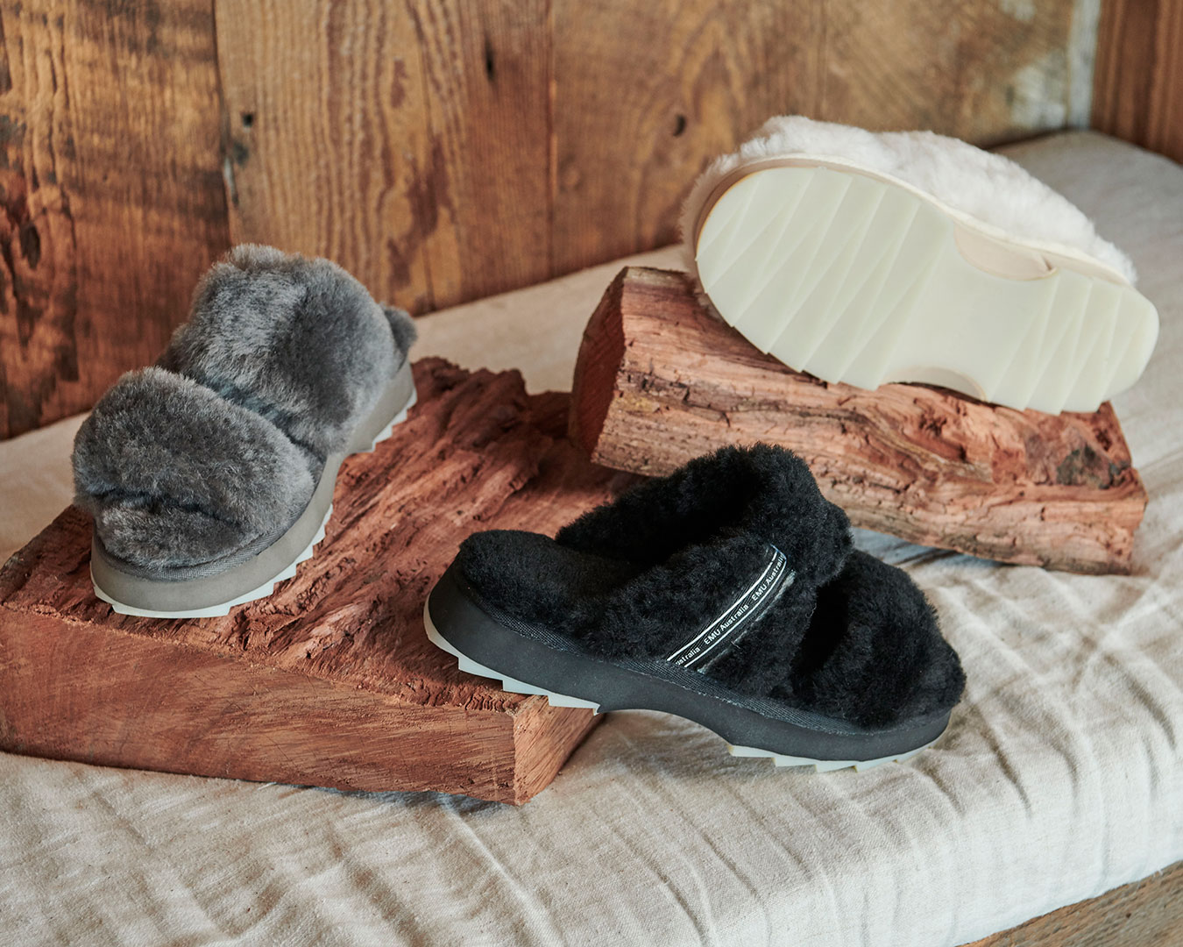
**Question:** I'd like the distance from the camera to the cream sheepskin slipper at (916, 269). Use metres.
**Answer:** 0.950 m

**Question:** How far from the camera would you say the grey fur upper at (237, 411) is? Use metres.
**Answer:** 0.850 m

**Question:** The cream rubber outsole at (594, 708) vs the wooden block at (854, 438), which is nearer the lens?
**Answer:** The cream rubber outsole

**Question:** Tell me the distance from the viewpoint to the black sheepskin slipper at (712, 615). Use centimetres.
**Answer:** 80.3 cm

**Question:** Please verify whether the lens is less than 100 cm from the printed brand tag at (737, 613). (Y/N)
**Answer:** Y

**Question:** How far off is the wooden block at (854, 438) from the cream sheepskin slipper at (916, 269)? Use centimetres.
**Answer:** 10.0 cm

